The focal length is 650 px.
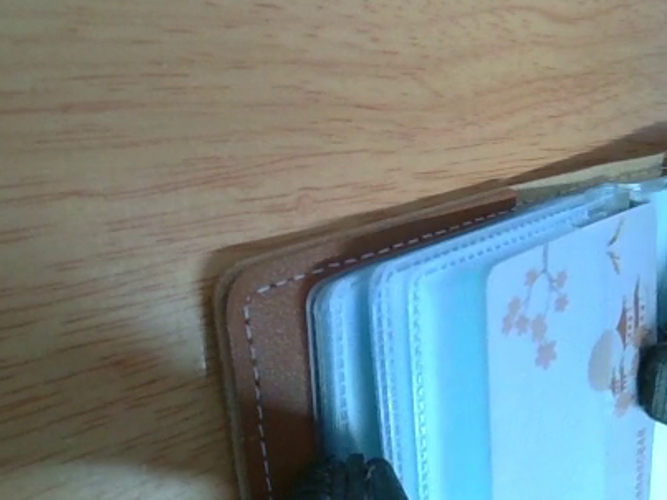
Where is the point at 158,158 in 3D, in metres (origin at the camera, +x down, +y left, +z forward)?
(-0.010, 0.020, 0.075)

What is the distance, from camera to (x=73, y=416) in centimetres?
7.4

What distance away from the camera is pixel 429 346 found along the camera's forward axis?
9.4 cm

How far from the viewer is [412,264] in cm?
9.2

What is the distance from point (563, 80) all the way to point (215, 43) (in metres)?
0.070

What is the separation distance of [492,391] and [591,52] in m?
0.067

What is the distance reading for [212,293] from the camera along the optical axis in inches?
3.23

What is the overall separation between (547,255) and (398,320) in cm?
3.4

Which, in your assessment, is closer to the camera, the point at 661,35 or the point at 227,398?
the point at 227,398

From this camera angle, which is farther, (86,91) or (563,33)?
(563,33)

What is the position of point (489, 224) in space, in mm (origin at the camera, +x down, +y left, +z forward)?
(-4, -25, 104)

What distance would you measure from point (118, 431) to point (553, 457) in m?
0.081

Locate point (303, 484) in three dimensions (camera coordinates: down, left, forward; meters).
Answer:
(0.030, 0.004, 0.082)

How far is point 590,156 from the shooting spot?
12.8 cm

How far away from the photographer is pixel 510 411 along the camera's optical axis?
0.354 ft

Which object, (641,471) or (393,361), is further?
(641,471)

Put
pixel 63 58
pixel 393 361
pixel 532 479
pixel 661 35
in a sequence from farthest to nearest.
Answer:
pixel 661 35
pixel 532 479
pixel 393 361
pixel 63 58

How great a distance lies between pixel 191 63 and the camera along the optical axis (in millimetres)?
75

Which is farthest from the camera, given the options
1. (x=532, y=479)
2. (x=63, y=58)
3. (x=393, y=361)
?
(x=532, y=479)

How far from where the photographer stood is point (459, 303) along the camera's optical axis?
0.316 ft

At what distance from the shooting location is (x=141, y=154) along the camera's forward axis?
0.074m

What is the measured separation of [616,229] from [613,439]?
45 millimetres

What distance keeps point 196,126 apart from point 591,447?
10.1 cm
